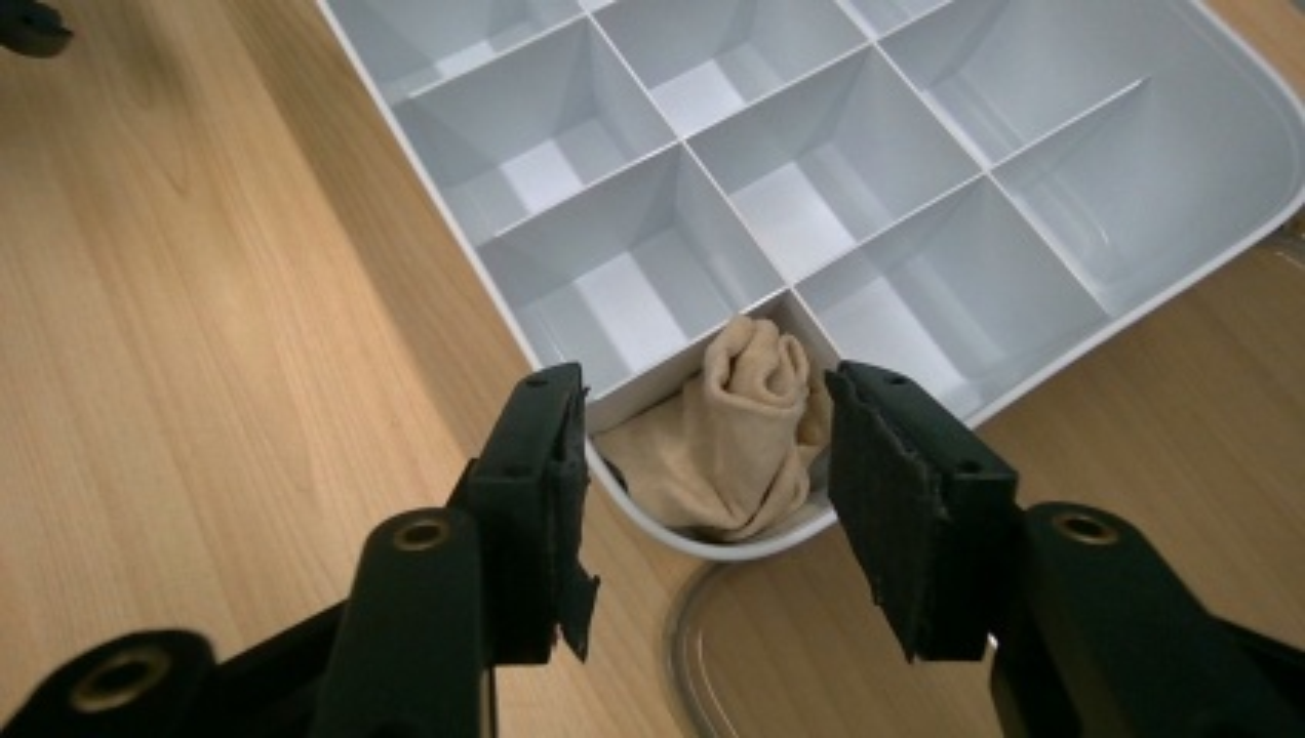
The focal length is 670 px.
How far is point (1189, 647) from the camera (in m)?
0.05
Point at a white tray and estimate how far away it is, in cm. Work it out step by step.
Pixel: (931, 176)
Edges: (447, 215), (1284, 215)
Apparent size = 1284 - 447 = 837 px
Real size ≈ 27.8 cm
Depth = focal length · real size / apparent size = 670 · 27.8 / 837 = 22.3 cm
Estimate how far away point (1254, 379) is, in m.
0.26
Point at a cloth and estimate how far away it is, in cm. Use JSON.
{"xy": [712, 453], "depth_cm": 19.6}
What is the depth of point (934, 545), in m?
0.07
